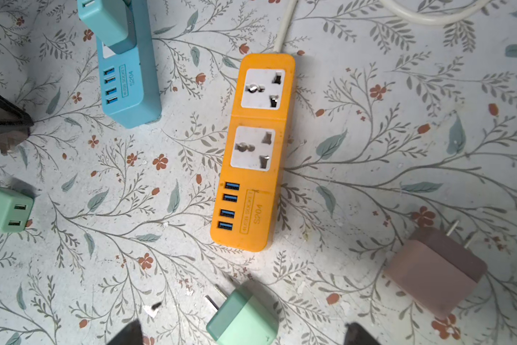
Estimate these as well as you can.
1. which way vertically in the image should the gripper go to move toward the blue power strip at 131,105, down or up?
up
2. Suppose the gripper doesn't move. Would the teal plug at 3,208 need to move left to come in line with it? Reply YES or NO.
NO
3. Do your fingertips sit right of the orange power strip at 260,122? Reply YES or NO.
NO
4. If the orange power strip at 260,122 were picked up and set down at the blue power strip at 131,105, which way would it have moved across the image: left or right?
left
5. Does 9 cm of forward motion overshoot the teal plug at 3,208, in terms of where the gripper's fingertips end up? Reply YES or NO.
NO
